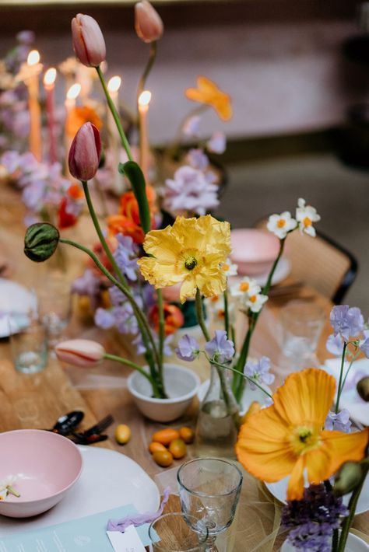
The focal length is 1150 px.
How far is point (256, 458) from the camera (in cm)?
117.5
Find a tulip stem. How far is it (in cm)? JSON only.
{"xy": [121, 278], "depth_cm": 149.4}
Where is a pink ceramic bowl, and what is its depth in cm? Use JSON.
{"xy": [253, 250], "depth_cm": 214.3}
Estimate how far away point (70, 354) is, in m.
1.49
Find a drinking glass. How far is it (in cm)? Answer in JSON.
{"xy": [301, 330], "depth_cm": 173.5}
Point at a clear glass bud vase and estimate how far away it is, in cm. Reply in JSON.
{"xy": [217, 418], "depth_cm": 147.3}
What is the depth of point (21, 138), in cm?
249.5
